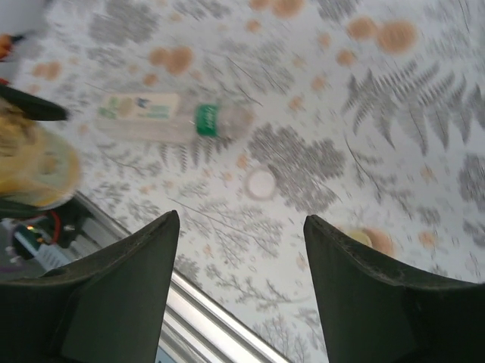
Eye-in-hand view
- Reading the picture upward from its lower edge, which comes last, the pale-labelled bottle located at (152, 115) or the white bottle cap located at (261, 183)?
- the pale-labelled bottle
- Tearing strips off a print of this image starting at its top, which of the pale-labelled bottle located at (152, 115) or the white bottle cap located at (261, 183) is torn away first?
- the pale-labelled bottle
